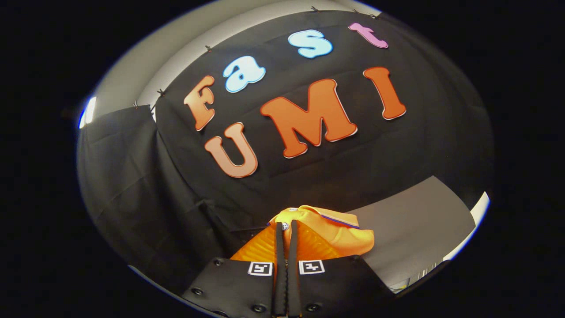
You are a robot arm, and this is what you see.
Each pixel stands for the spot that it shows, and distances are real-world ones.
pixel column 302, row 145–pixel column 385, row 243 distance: 58.1 cm
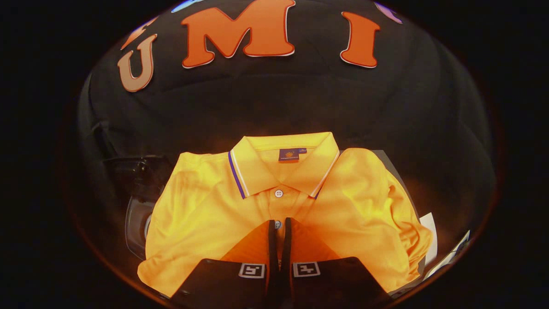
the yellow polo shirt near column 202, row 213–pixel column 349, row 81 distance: 62.0 cm
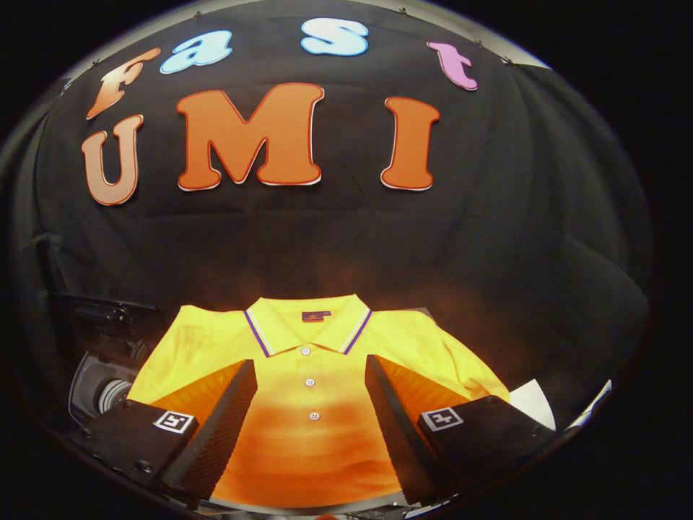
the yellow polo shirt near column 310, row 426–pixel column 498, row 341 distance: 110.5 cm
